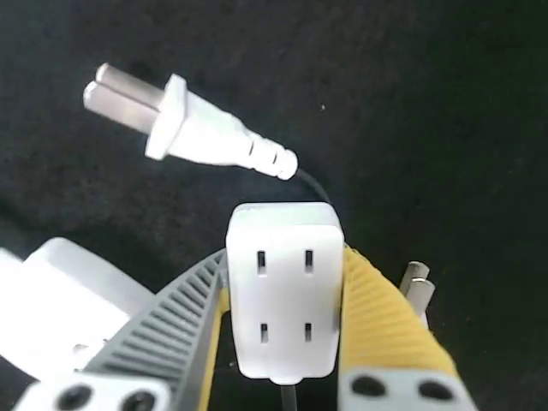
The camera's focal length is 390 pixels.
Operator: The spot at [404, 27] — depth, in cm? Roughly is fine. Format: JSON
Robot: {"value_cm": 10}
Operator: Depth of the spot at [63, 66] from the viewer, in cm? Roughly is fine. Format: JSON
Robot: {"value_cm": 9}
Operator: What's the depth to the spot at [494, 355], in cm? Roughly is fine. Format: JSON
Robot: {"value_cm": 14}
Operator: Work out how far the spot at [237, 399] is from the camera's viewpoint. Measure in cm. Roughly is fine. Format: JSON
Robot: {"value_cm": 13}
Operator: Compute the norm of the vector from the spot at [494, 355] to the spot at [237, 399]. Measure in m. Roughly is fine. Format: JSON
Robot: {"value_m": 0.09}
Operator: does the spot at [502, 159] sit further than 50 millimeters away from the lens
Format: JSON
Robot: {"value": true}
